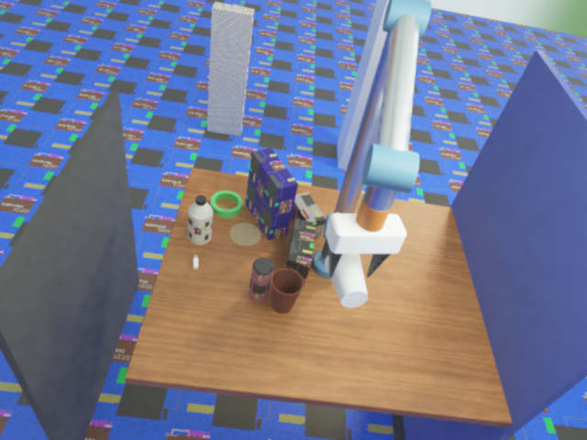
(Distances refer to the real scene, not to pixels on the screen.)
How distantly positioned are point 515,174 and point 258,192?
2.399 feet

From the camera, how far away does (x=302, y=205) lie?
58.13 inches

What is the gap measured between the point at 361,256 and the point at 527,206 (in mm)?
485

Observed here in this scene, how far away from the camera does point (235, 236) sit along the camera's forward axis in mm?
1434

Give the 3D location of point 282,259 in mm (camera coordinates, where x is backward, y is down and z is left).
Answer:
(-1406, 118, 34)

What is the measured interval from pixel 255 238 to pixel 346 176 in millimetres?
403

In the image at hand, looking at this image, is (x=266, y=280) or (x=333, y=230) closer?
(x=333, y=230)

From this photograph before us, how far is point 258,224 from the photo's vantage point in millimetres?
1490

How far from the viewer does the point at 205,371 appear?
1.124 metres

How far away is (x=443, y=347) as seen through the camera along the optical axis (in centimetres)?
128.0

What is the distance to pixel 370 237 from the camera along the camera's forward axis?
0.848m

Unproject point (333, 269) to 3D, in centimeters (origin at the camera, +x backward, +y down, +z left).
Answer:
(-93.5, 9.8, -7.9)

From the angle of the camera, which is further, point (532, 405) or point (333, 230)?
point (532, 405)

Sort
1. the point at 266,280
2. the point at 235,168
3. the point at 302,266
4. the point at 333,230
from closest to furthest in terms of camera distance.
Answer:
the point at 333,230, the point at 266,280, the point at 302,266, the point at 235,168

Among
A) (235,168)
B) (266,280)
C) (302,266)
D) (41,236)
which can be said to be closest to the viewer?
(41,236)

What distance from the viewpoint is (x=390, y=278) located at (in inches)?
56.05

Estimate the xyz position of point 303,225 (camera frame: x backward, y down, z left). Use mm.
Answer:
(-1385, 15, -28)

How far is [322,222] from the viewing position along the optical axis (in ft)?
4.776

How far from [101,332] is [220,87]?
1636 millimetres

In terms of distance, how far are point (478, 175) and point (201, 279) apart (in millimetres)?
933

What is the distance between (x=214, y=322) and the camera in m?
1.221

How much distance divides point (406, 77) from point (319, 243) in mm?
733

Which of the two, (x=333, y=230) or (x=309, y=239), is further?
(x=309, y=239)
